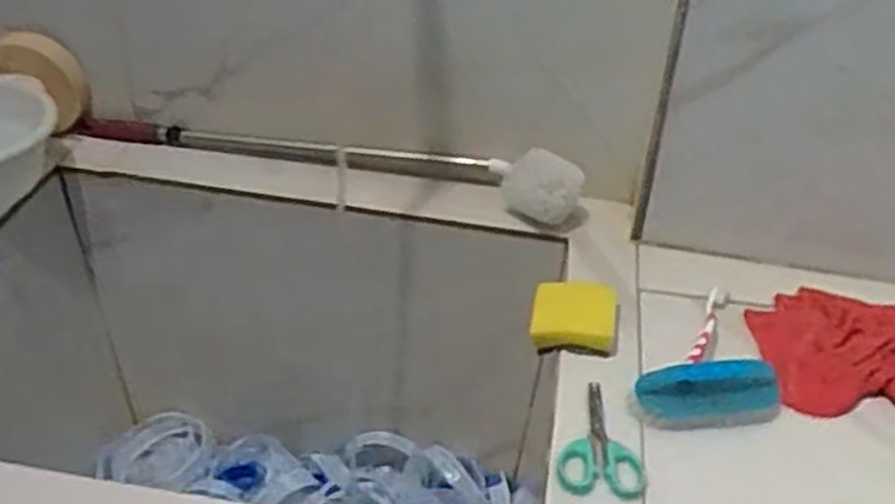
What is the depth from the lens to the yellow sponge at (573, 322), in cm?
83.2
